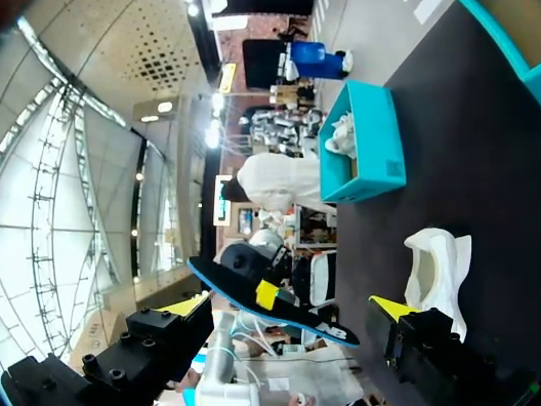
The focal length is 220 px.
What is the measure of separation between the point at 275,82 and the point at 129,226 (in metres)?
5.898

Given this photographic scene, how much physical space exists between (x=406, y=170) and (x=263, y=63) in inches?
266.12

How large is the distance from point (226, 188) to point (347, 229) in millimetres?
1012

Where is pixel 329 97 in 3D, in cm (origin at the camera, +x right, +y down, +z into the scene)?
(106.3, -201.4, 364.3)

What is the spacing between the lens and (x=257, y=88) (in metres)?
6.029

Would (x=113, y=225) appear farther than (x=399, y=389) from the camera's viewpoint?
Yes

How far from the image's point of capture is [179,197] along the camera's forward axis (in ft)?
21.827

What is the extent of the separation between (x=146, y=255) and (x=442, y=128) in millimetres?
6863

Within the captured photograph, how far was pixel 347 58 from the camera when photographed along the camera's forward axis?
2510 mm

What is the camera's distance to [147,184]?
5760 mm

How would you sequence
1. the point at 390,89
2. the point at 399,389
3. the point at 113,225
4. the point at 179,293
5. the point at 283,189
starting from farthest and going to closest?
the point at 179,293
the point at 113,225
the point at 283,189
the point at 390,89
the point at 399,389

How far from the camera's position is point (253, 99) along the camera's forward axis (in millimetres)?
6142

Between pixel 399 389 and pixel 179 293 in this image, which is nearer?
pixel 399 389

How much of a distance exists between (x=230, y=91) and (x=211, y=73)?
109.1 centimetres

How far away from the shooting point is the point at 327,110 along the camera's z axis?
3.760m

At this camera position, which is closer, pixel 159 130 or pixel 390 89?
pixel 390 89

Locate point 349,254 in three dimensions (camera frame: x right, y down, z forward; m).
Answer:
(0.330, 0.214, 0.838)

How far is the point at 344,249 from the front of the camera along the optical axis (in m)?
0.901

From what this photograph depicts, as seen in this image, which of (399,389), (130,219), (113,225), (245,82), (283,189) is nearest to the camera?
(399,389)

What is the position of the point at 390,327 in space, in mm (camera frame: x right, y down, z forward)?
(50, 52, 70)

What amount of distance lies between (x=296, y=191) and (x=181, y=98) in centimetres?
618.0

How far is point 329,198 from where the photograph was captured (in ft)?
2.409

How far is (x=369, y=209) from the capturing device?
0.681m
